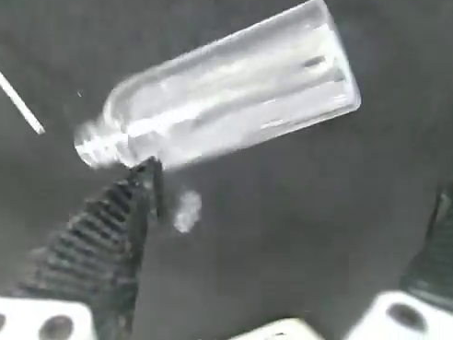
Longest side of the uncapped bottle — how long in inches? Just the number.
5.2
